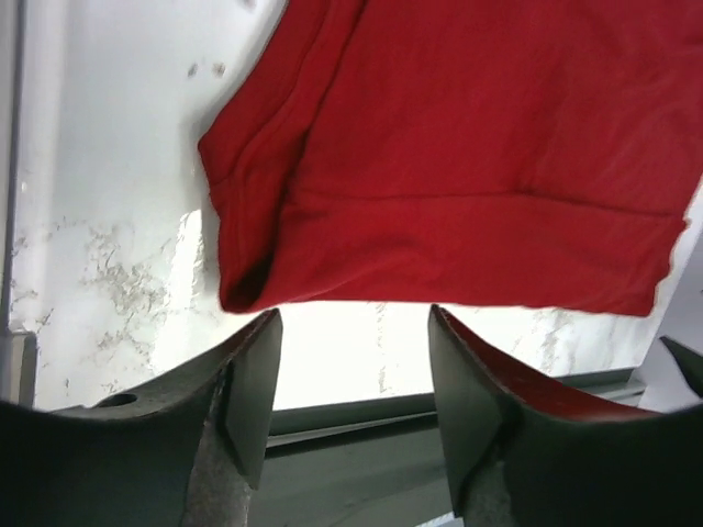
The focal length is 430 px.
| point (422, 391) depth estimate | 14.3 inches |
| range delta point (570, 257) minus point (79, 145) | 9.1 inches |
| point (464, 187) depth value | 11.7 inches |
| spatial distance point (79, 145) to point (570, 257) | 15.3 inches |
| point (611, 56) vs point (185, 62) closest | Point (185, 62) |
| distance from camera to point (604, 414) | 2.4 inches |
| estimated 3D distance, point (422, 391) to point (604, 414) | 12.3 inches |
